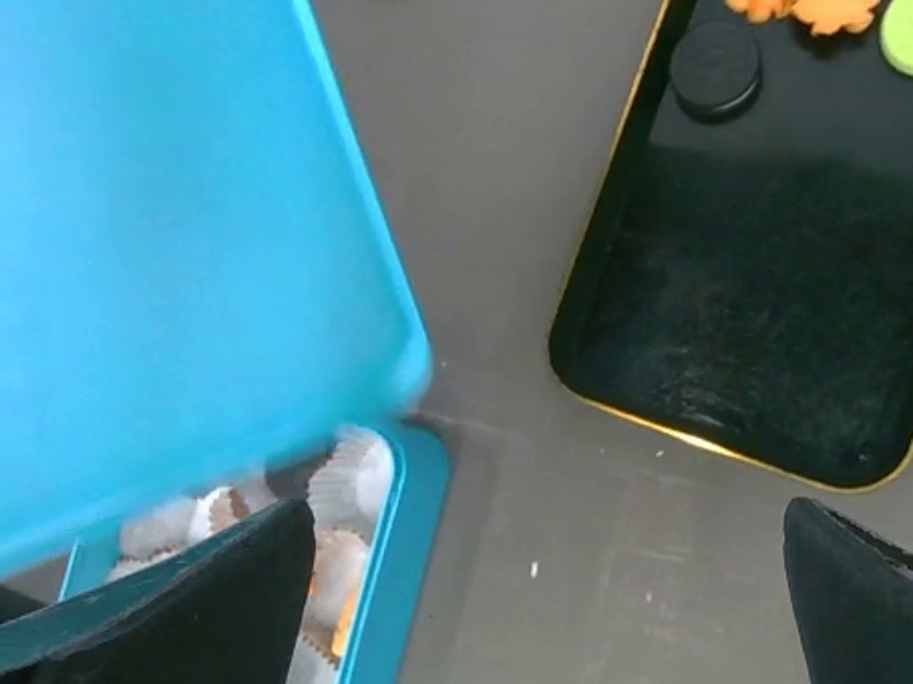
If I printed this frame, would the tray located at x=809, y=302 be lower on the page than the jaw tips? No.
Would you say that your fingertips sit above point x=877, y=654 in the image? Yes.
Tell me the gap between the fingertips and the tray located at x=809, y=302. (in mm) Roughly 271mm.
